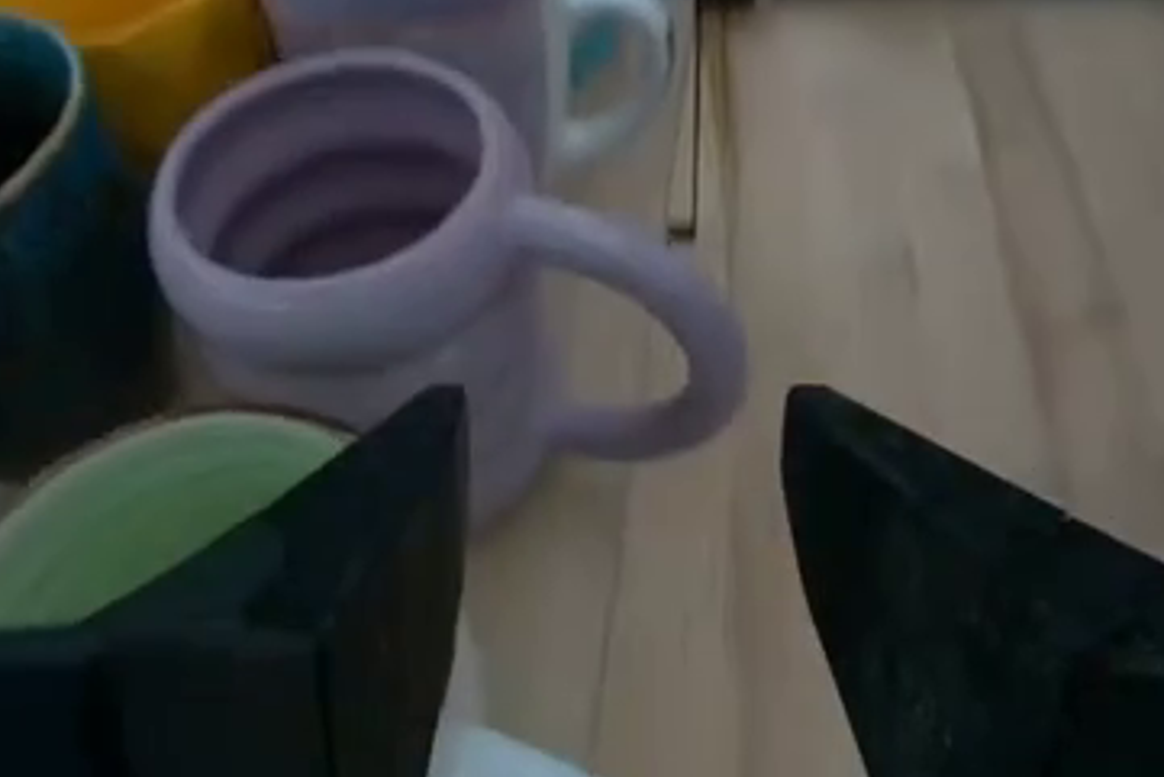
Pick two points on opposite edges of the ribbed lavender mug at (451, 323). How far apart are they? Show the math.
Actual span ~ 13.2 cm
Endpoints: (203, 113), (609, 457)
Span in the image = sqrt((609 - 203)**2 + (457 - 113)**2) = 532 px
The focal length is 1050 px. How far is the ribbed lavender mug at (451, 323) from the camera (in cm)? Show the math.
Depth = focal length * actual span / span in the image = 1050 * 13.2 / 532 = 26.1 cm
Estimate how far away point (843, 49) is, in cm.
63.8
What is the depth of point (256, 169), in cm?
25.5
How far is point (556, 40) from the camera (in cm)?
29.4
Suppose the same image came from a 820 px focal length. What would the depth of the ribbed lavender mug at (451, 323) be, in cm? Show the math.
Depth = focal length * actual span / span in the image = 820 * 13.2 / 532 = 20.3 cm
